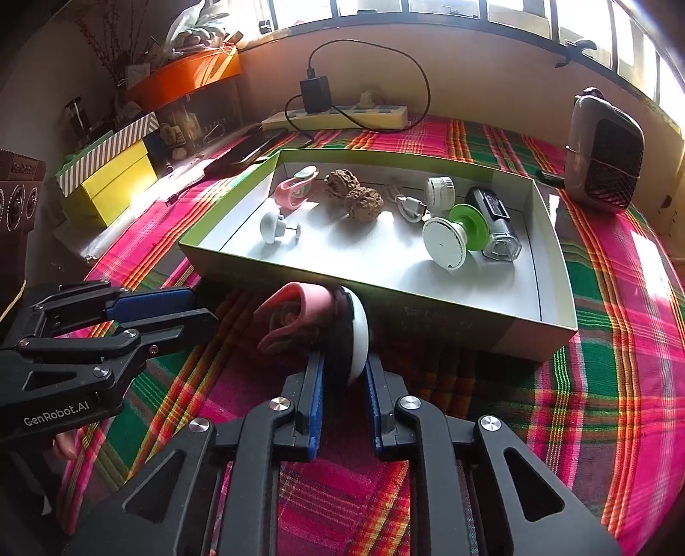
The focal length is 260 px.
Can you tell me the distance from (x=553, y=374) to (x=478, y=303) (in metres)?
0.065

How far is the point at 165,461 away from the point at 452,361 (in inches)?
5.08

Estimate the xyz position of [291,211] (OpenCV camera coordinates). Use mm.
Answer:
(-43, -66, 221)

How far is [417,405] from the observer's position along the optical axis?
7.6 centimetres

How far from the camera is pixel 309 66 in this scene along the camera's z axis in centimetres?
33.5

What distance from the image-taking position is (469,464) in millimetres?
59

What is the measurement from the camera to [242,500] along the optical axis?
40 millimetres

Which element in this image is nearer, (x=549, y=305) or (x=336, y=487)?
(x=336, y=487)

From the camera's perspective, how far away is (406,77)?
14.35 inches

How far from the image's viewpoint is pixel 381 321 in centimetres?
13.3

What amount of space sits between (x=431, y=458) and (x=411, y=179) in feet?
0.710

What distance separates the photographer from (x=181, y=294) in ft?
0.460

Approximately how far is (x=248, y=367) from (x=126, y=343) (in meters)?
0.070

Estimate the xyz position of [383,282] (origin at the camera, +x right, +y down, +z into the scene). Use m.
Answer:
(0.026, -0.003, 0.160)

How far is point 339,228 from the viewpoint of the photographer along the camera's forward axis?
197 millimetres

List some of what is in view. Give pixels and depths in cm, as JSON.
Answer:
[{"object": "short stem", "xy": [273, 226], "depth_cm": 17.8}, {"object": "box", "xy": [552, 239], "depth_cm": 12.6}, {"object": "pink loop strap", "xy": [300, 317], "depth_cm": 11.1}]

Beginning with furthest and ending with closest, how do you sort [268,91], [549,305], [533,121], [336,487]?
[268,91]
[533,121]
[549,305]
[336,487]

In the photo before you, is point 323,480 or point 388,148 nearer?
point 323,480
